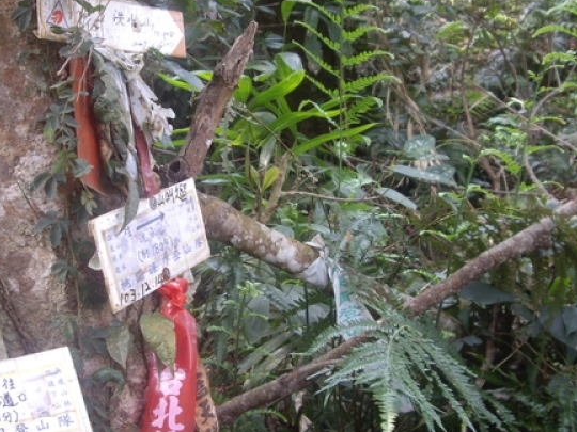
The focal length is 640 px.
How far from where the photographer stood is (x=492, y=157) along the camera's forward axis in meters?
3.11

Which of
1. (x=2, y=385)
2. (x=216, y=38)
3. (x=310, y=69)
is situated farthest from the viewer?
(x=310, y=69)

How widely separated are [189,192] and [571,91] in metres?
3.11

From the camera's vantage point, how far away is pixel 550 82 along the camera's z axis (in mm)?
3910

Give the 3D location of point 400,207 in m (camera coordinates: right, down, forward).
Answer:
(0.31, -0.02, 1.76)

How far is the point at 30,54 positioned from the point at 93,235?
0.26 metres

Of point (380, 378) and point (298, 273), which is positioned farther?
point (298, 273)

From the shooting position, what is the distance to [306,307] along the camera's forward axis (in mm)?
1377

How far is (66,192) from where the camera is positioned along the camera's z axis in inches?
35.3

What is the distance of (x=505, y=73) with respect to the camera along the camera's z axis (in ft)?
12.8

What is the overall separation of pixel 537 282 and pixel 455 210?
24 centimetres

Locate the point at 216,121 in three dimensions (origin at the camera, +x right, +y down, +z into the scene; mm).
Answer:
(-122, -161, 1074)

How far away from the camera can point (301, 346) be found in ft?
4.31

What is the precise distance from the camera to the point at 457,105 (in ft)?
11.0

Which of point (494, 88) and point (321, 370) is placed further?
point (494, 88)

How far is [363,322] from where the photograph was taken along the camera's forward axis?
3.55 feet

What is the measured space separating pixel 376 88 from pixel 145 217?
7.46ft

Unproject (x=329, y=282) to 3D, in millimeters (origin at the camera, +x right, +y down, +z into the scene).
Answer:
(83, 134, 1292)

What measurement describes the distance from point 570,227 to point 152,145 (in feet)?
2.52

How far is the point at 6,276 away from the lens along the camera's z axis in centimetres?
87

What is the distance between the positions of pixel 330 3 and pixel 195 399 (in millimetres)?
2167

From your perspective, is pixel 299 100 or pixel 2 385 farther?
pixel 299 100

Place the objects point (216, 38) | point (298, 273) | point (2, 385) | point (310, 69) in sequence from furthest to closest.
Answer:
point (310, 69), point (216, 38), point (298, 273), point (2, 385)
